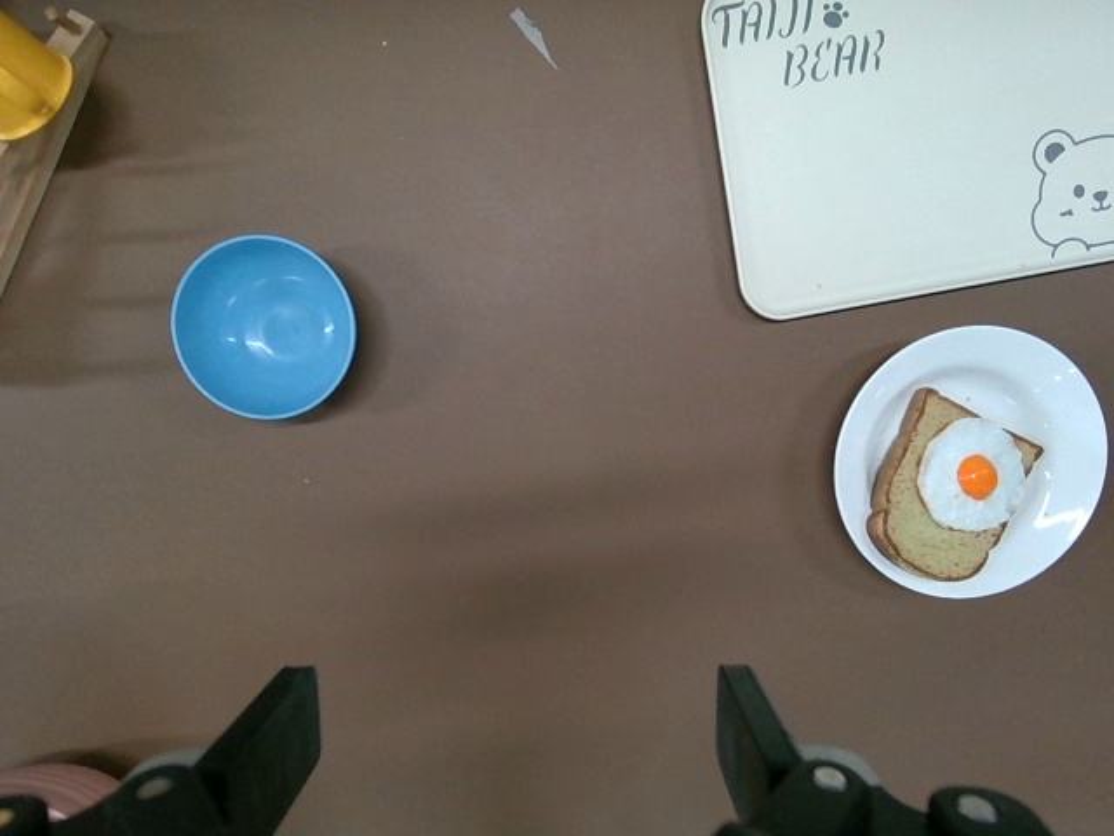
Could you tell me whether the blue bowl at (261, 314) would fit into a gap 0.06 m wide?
nope
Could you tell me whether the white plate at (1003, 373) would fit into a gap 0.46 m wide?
yep
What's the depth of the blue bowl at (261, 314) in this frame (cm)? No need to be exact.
Somewhere near 53 cm.
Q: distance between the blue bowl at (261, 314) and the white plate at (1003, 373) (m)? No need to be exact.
Roughly 0.60 m.
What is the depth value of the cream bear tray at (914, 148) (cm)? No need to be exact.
Its depth is about 54 cm.
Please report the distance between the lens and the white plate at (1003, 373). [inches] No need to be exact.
The white plate at (1003, 373) sits about 21 in away.
